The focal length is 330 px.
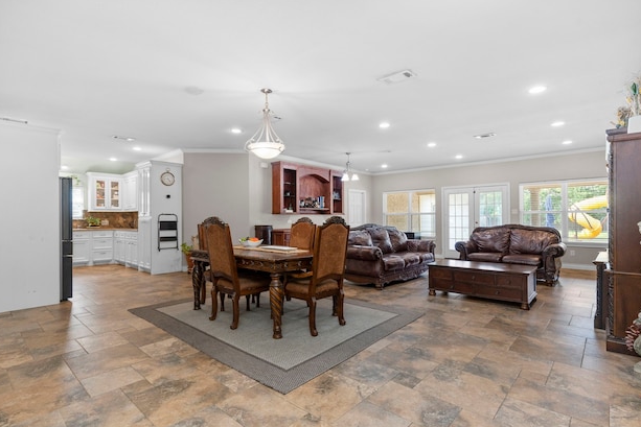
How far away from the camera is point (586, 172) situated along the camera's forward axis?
692 cm

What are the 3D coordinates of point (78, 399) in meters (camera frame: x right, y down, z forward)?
(-1.54, 1.19, 2.08)

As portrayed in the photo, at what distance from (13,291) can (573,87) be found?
23.1ft

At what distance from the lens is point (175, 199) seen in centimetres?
678

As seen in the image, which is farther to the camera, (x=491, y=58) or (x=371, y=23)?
(x=491, y=58)

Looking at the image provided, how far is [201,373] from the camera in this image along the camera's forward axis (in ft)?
7.95

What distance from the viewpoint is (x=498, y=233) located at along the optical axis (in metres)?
6.52

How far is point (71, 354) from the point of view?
9.05 feet

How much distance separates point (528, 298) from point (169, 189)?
6.42m

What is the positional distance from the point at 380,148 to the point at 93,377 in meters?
5.86

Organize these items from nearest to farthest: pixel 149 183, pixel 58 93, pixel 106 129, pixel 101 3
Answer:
1. pixel 101 3
2. pixel 58 93
3. pixel 106 129
4. pixel 149 183

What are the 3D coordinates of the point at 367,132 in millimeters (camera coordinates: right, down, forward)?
(783, -1354, 5462)

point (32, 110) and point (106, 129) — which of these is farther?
point (106, 129)

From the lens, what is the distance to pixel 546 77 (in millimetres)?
3317

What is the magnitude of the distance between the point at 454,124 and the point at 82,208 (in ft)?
29.7

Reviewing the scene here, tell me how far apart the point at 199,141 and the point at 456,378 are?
217 inches

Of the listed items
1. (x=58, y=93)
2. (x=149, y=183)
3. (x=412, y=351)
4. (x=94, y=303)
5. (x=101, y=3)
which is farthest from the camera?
(x=149, y=183)

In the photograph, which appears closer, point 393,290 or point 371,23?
point 371,23

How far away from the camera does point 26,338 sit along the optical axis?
312 cm

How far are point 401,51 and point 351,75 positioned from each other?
589 millimetres

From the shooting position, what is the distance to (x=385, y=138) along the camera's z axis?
232 inches

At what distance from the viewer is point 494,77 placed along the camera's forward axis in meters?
3.33

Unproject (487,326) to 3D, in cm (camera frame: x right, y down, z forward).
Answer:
(175, 118, 341)
